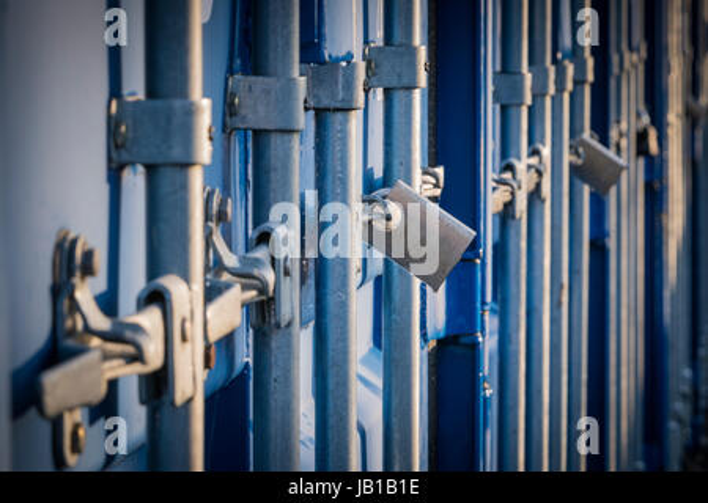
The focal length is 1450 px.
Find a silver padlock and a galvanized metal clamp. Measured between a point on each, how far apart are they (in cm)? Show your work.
Silver padlock: at (416, 233), depth ≈ 123.3 cm
Galvanized metal clamp: at (107, 341), depth ≈ 91.7 cm
Difference across the image ≈ 22.1 cm
Depth difference = 123.3 − 91.7 = 31.6 cm
Total distance = √(difference across the image² + depth difference²) = √(22.1² + 31.6²) = 38.6 cm
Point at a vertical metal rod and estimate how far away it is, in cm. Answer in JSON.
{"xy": [337, 299], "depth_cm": 117.2}
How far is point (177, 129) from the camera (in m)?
0.938
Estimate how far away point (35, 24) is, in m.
0.899
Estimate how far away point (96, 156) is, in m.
0.954
